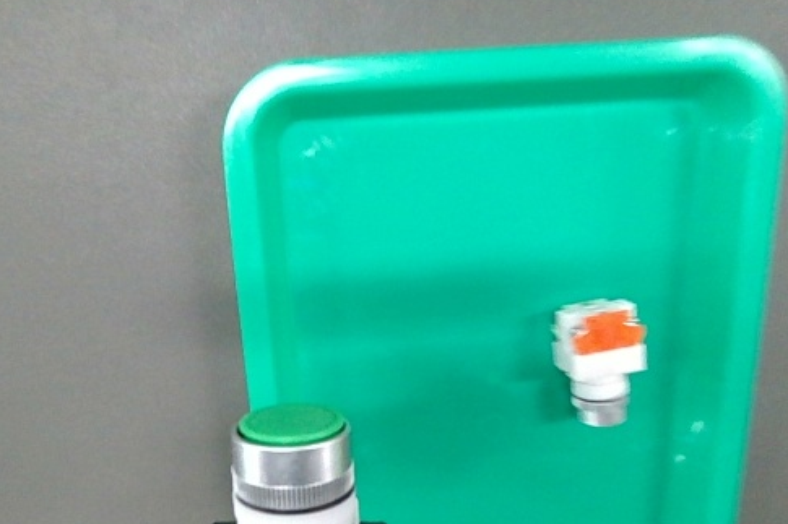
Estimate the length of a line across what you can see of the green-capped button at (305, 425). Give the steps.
True size: about 2.5 cm
Edges: (239, 425), (345, 425)
Size in pixels = 345 - 239 = 106 px
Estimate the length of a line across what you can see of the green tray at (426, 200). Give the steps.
True size: about 26.2 cm
Edges: (245, 363), (758, 336)
Size in pixels = sqrt((758 - 245)^2 + (363 - 336)^2) = 514 px
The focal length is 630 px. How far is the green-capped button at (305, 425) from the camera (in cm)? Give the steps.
Distance from the camera = focal length * true size / size in pixels = 630 * 2.5 / 106 = 14.9 cm
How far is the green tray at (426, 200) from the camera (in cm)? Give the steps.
Distance from the camera = focal length * true size / size in pixels = 630 * 26.2 / 514 = 32.1 cm
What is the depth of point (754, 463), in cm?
37.5
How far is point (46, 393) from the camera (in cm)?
34.1
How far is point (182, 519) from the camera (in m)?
0.37
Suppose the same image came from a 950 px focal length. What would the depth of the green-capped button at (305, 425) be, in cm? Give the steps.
Distance from the camera = focal length * true size / size in pixels = 950 * 2.5 / 106 = 22.4 cm
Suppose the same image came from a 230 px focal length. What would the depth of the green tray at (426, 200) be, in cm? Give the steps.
Distance from the camera = focal length * true size / size in pixels = 230 * 26.2 / 514 = 11.7 cm
